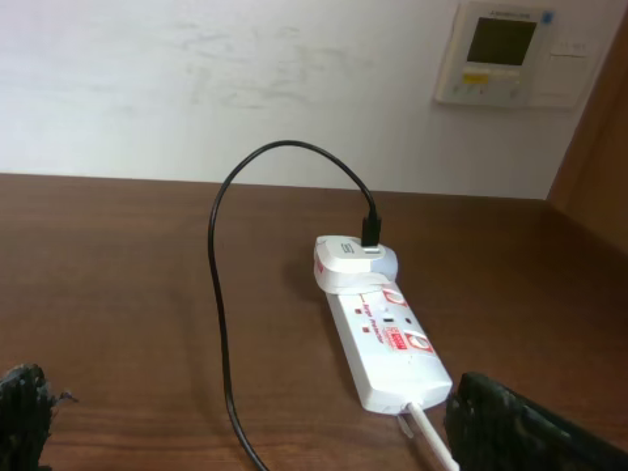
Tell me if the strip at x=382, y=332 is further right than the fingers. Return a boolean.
true
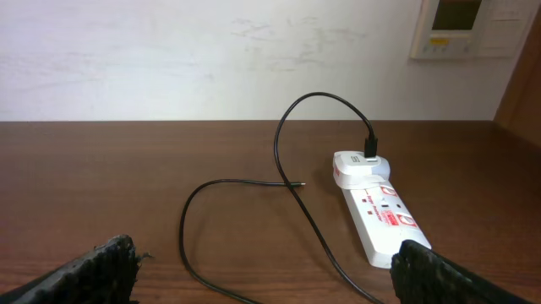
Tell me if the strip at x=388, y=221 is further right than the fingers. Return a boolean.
true
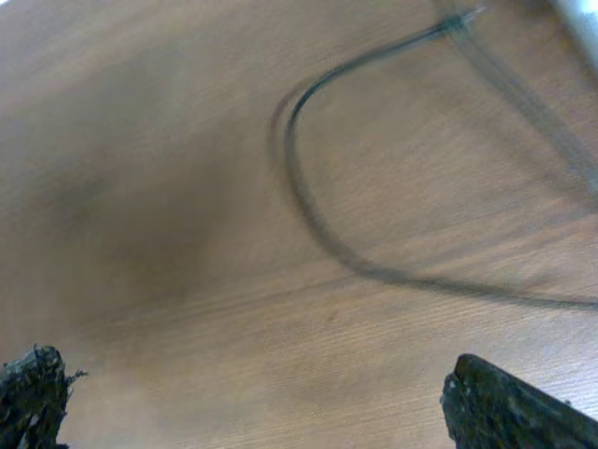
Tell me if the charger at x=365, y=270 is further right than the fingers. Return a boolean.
true
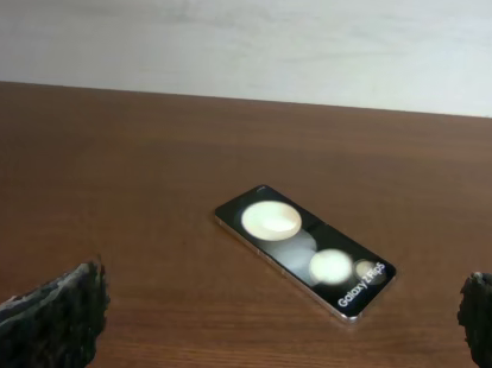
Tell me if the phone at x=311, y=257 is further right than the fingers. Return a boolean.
true
